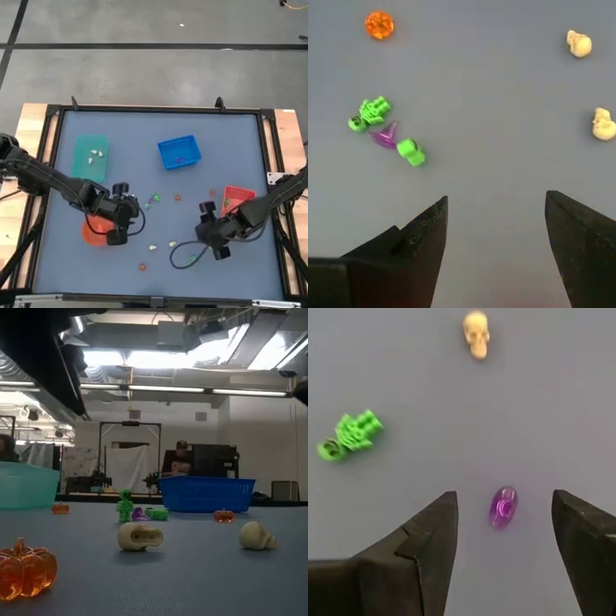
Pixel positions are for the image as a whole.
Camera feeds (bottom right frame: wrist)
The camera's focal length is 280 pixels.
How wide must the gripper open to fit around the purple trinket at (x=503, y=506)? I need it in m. About 0.015 metres.
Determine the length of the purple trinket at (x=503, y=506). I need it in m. About 0.025 metres.
